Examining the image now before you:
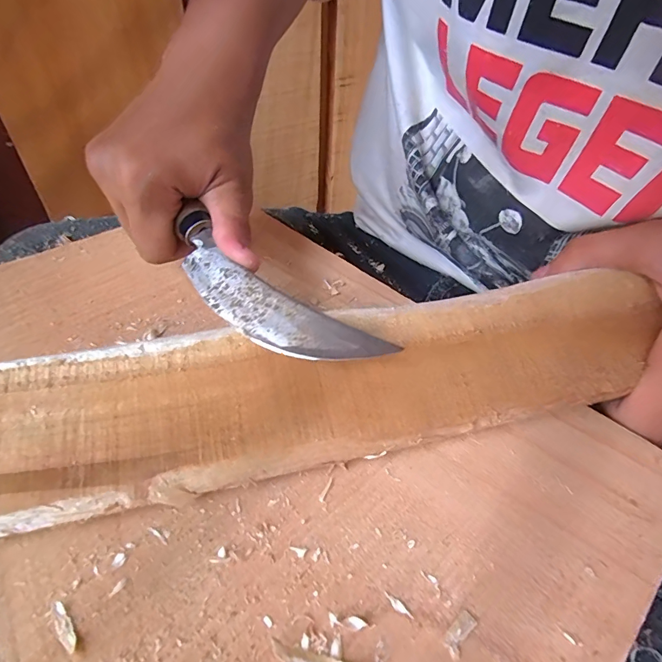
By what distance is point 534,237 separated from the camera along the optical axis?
8.70 inches

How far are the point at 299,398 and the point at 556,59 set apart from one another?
7.53 inches

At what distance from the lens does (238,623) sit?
4.68 inches

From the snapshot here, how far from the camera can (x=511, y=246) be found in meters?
0.239

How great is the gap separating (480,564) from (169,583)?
9.5 centimetres

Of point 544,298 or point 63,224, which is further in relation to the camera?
point 63,224

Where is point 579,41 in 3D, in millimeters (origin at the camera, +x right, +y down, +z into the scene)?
(108, -126, 178)

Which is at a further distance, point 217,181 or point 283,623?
point 217,181

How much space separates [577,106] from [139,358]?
0.224 meters

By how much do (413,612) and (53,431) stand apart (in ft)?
0.415

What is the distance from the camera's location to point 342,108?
1.624 feet

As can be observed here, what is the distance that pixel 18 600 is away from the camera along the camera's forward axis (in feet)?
0.394

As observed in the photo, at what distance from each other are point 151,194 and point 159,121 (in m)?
0.041

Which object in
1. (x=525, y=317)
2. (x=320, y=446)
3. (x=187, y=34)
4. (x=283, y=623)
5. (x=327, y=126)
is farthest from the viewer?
(x=327, y=126)

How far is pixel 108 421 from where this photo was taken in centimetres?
14.0

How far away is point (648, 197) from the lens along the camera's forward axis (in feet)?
0.599

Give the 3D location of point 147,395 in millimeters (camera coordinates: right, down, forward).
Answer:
(-66, 23, 145)

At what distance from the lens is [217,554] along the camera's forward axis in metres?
0.131

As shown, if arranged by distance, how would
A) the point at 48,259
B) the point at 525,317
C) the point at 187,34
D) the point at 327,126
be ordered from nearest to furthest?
the point at 525,317, the point at 187,34, the point at 48,259, the point at 327,126

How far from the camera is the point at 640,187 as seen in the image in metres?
0.185

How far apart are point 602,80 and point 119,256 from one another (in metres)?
0.272

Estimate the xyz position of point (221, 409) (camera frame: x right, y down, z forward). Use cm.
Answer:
(-4.0, 2.8, 14.7)

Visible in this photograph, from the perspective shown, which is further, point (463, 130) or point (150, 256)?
point (463, 130)
